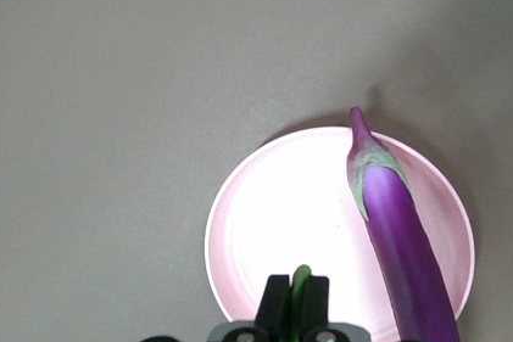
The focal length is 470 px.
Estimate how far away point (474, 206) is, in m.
0.353
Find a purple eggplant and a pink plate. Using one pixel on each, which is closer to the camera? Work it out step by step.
Purple eggplant: pixel (424, 314), depth ≈ 30.6 cm
Pink plate: pixel (283, 213), depth ≈ 36.3 cm
Comparison: 30.6 < 36.3
Closer: purple eggplant
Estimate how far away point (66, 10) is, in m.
0.356
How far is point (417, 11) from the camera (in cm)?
33.0
